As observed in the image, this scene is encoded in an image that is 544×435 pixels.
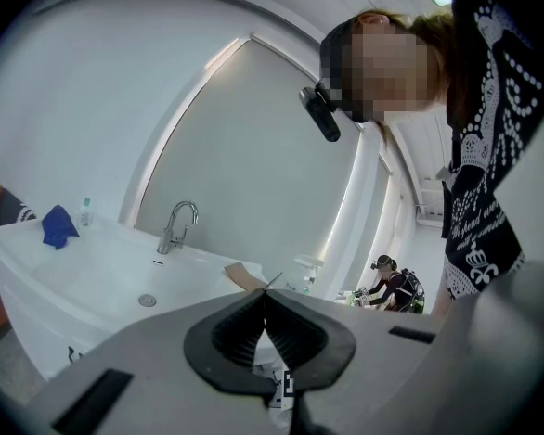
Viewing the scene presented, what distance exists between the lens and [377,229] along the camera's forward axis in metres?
1.94

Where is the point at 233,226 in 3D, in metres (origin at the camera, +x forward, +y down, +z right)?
(0.891, 0.060, -0.251)

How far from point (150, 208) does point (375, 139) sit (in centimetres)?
229.3

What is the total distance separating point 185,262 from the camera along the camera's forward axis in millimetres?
534

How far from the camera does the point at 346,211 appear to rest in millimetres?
1390

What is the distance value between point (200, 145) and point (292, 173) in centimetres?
68.3

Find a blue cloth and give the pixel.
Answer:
(58, 225)

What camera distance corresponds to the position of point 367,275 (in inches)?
74.41

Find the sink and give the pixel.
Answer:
(109,266)

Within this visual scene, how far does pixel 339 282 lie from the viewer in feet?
4.25

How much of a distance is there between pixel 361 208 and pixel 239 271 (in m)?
1.33

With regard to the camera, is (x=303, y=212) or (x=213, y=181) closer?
(x=213, y=181)

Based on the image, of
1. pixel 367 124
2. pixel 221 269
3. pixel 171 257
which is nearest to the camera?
pixel 171 257

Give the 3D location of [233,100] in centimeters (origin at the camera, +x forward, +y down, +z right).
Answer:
(77.9, -79.9, -24.9)

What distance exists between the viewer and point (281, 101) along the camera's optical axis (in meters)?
0.94

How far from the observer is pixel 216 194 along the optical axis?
0.81 meters

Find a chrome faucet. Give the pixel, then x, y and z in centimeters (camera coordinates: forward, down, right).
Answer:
[165,238], at (49.4, 8.7, -44.4)

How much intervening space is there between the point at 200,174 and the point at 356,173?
1.55m

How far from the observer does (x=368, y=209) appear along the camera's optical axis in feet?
4.61
